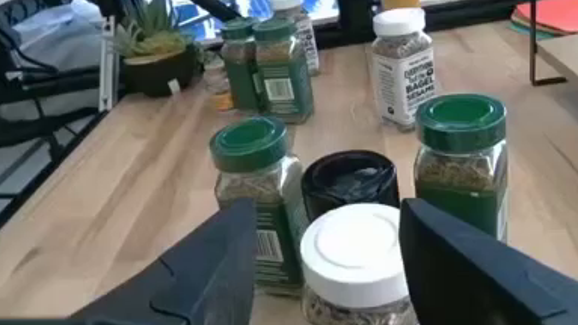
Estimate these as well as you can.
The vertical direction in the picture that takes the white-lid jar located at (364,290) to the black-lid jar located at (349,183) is up.
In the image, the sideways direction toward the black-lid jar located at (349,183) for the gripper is right.
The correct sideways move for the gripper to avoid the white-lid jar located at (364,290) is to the left.
